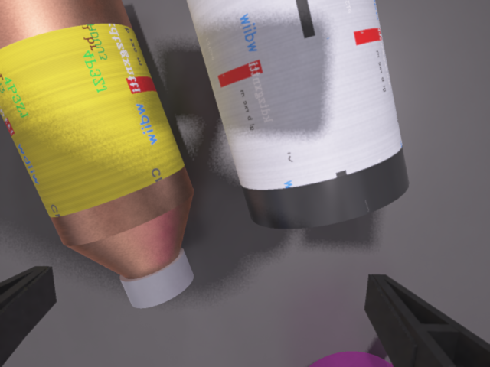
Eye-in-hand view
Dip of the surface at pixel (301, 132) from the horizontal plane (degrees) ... 13
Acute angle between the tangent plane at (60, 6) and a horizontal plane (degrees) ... 33
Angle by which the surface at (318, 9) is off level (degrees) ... 15
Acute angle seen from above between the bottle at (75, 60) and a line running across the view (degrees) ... 71
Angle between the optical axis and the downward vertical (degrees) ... 14
